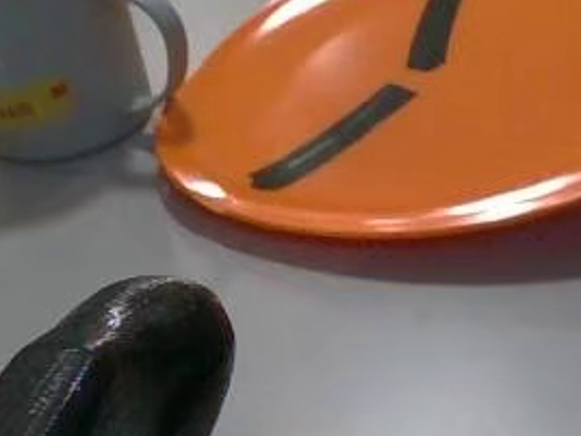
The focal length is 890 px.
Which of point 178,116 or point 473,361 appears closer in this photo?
point 473,361

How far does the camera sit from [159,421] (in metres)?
0.084

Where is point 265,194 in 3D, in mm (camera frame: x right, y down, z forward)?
(-8, -8, 323)

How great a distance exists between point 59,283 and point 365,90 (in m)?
0.149

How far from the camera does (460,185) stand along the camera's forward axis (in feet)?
1.009

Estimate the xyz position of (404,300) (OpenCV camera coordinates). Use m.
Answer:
(0.035, 0.025, 0.268)

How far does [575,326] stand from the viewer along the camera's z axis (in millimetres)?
248

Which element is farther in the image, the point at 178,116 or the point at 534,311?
the point at 178,116

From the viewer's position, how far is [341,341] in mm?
260

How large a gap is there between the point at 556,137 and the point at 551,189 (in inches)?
1.49

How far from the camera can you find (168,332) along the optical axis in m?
0.087

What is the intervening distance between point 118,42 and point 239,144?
0.065 m

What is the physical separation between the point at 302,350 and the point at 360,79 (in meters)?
0.159

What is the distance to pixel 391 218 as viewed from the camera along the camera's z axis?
0.295 meters

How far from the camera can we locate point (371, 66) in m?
0.387

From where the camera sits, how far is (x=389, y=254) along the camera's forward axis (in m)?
0.287

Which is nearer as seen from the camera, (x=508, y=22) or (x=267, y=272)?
(x=267, y=272)

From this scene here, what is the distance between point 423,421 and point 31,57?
213mm

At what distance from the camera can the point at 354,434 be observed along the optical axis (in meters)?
0.232

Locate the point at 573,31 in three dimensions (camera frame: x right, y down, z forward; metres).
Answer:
(0.122, -0.081, 0.371)

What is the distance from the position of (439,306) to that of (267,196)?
3.36 inches
